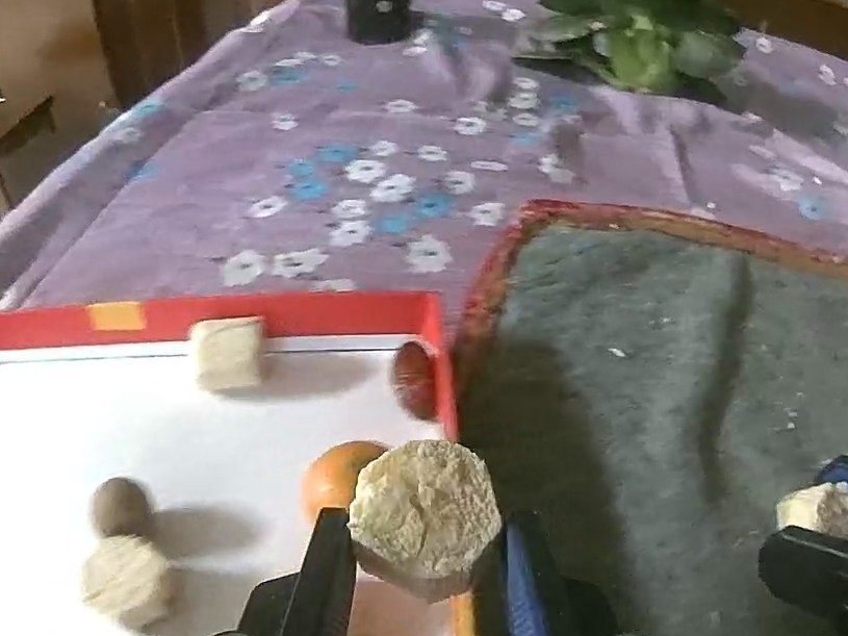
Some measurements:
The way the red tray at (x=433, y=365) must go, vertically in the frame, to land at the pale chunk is down.
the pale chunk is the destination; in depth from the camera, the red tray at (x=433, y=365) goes closer
